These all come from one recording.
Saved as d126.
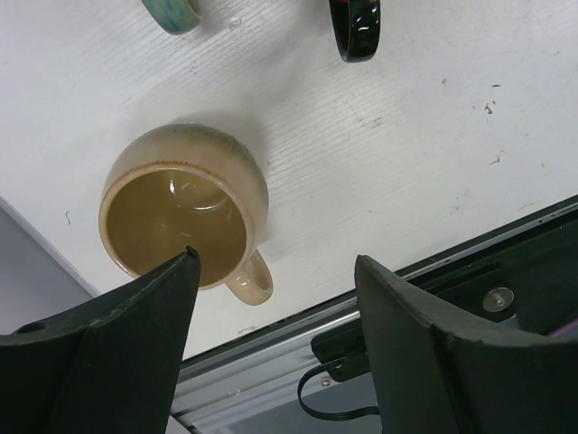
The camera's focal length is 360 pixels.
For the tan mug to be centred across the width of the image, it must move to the right.
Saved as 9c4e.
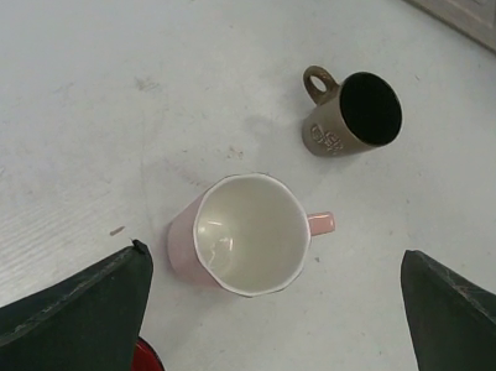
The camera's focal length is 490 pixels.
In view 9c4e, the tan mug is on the right.
